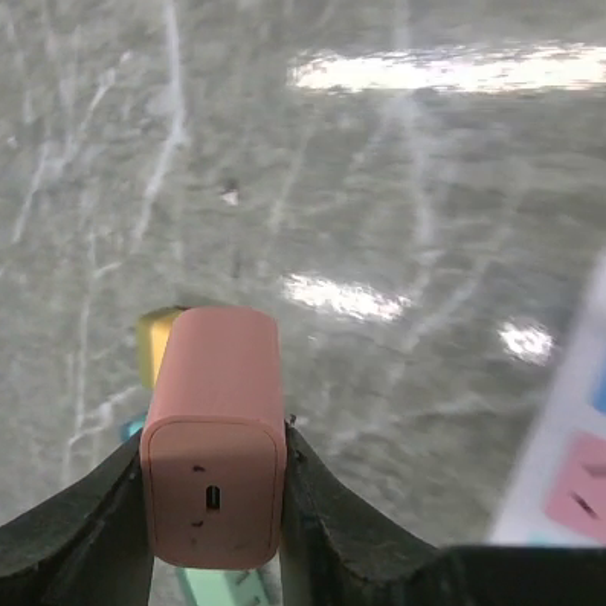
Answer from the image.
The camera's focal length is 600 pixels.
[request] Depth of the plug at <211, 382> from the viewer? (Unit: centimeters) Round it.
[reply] 12
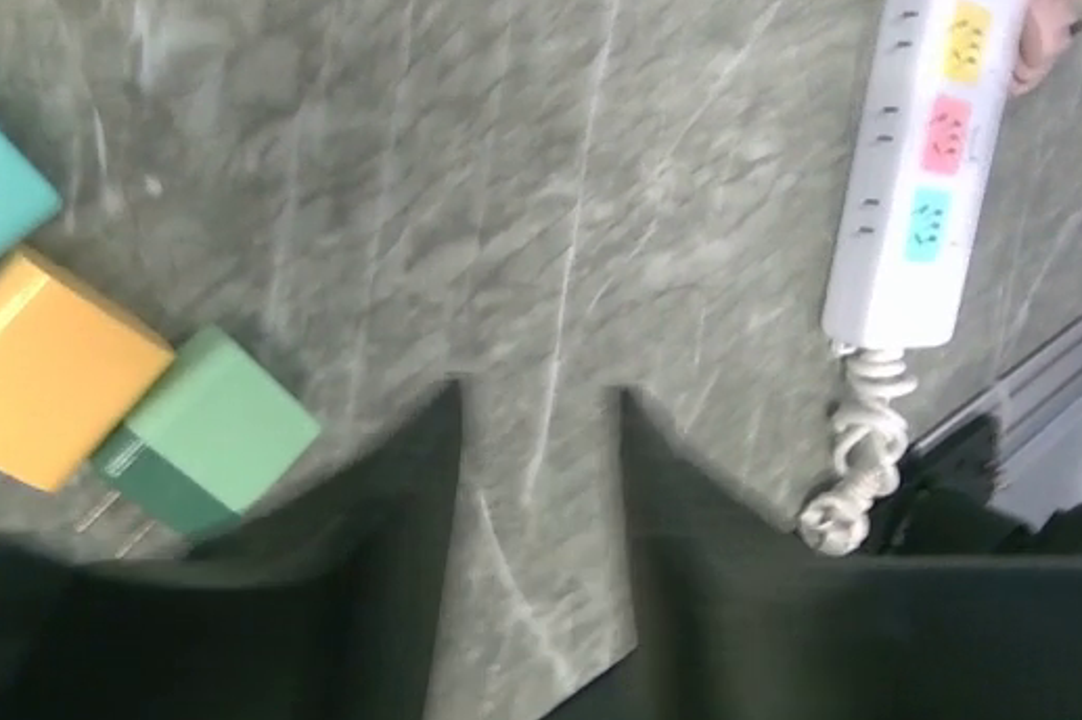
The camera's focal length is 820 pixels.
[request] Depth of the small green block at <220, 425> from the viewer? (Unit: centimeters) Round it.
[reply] 21
